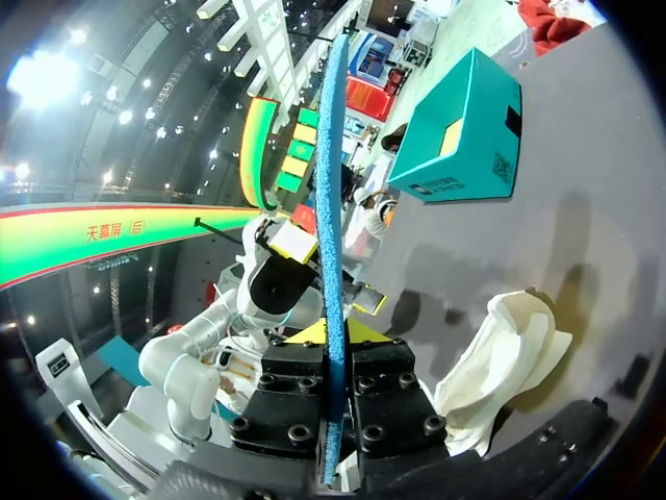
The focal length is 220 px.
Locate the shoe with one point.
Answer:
(500,354)

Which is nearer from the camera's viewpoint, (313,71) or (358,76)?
(358,76)

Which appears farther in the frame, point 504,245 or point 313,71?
point 313,71

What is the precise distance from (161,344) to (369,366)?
19.81 inches

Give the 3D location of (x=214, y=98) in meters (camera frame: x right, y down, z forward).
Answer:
(-3.684, -4.229, 4.848)

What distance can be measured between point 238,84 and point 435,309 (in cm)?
802.6

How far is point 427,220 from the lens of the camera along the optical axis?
0.60 meters

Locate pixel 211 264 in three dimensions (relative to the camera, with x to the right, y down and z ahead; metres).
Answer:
(-4.402, 0.842, 6.788)

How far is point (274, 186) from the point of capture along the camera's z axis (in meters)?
7.78

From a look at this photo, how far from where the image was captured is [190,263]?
21.674 feet

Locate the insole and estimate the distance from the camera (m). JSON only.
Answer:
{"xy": [330, 186], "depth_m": 0.074}

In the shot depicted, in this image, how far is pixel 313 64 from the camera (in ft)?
22.37

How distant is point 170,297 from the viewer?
20.711 ft

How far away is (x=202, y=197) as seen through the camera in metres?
6.41

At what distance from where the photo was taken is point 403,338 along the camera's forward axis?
0.47 metres

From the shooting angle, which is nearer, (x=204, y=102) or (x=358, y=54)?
(x=204, y=102)

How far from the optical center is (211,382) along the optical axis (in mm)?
335

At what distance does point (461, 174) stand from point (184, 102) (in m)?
6.57

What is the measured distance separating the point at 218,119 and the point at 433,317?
24.854 feet
